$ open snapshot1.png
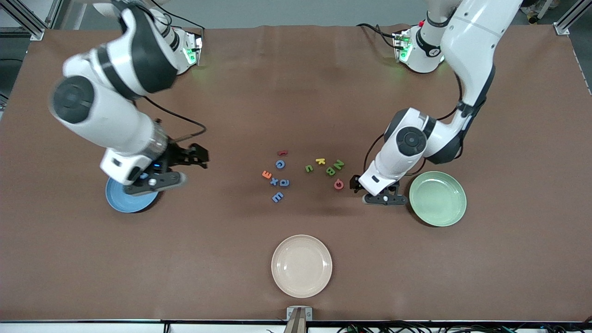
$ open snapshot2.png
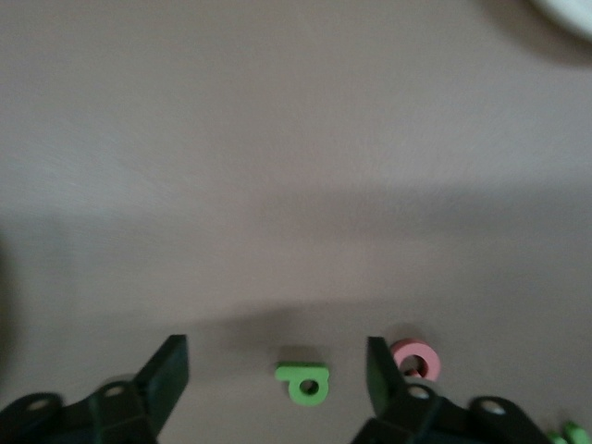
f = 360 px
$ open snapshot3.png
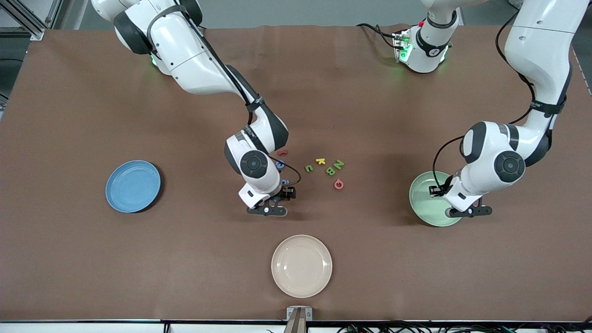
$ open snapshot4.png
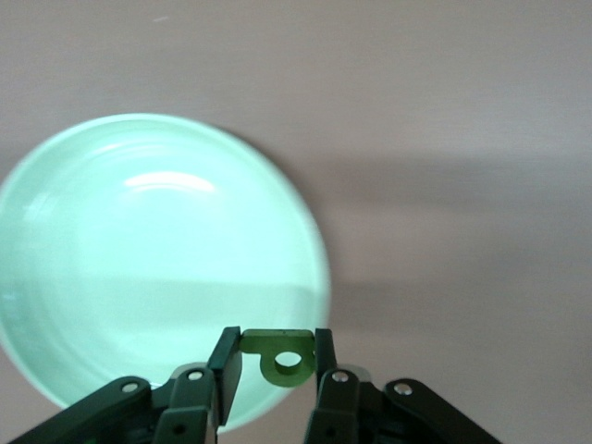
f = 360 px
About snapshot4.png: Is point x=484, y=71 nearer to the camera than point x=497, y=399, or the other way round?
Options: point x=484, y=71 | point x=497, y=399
point x=484, y=71
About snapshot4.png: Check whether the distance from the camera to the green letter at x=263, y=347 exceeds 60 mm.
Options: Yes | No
Yes
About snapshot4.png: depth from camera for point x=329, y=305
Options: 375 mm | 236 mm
236 mm
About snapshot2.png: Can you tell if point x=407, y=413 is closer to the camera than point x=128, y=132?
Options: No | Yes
Yes
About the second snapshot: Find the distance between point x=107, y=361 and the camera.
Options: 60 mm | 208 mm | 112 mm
208 mm
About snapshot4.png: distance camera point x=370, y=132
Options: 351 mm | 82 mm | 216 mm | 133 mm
216 mm
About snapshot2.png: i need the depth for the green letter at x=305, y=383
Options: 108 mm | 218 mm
218 mm
